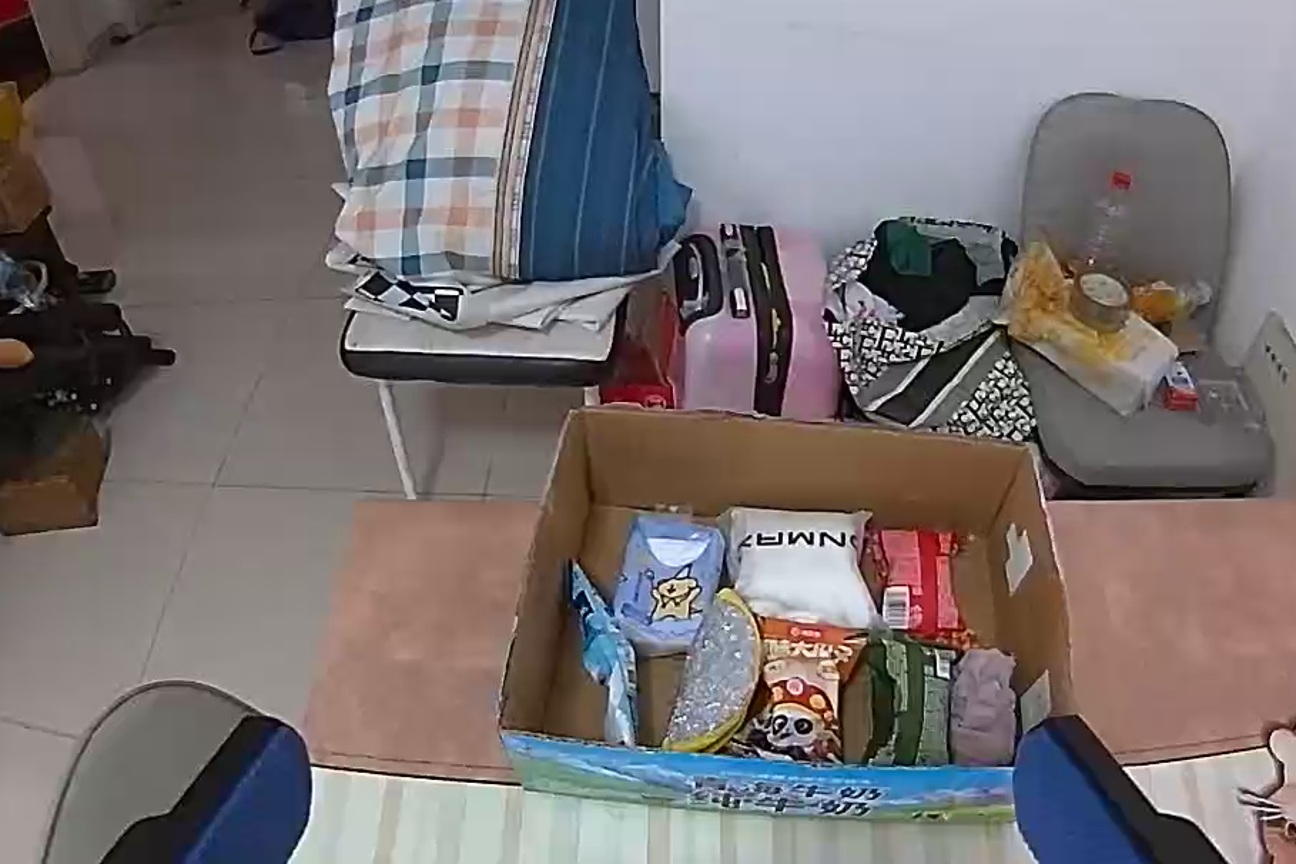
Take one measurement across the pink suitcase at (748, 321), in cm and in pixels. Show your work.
Actual span ≈ 21.1 cm
Edge pixels: (678, 322), (825, 320)
Apparent span = √((825 - 678)² + (322 - 320)²) = 147 px
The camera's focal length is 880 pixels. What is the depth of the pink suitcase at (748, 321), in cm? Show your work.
Depth = focal length × actual span / apparent span = 880 × 21.1 / 147 = 126.3 cm
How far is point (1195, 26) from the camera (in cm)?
104.2
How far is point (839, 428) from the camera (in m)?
0.624
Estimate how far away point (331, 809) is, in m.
0.554
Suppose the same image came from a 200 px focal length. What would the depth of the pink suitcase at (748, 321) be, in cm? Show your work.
Depth = focal length × actual span / apparent span = 200 × 21.1 / 147 = 28.7 cm
